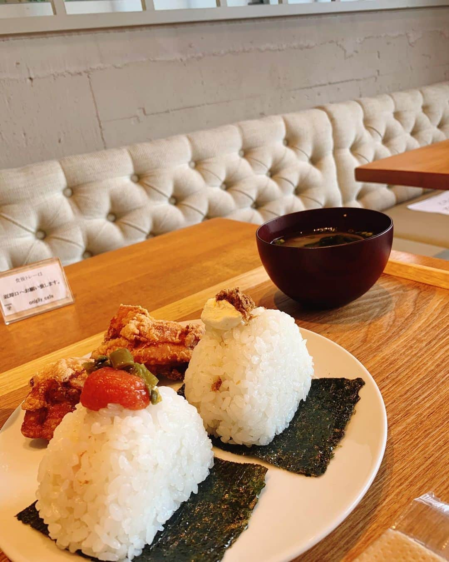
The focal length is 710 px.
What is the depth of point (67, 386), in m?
0.469
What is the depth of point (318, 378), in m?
0.460
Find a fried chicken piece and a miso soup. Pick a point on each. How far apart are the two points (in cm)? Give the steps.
Fried chicken piece: at (151, 340), depth ≈ 50.3 cm
Miso soup: at (320, 238), depth ≈ 56.9 cm
Offset in the image plane ≈ 15.0 cm
Depth offset = 56.9 - 50.3 = 6.6 cm
Straight-line distance = √(offset in the image plane² + depth offset²) = √(15.0² + 6.6²) = 16.4 cm
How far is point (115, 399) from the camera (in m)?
0.381
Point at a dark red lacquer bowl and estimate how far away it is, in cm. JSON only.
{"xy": [328, 262], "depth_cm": 51.6}
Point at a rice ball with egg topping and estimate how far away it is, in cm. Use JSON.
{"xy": [247, 371], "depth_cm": 42.6}
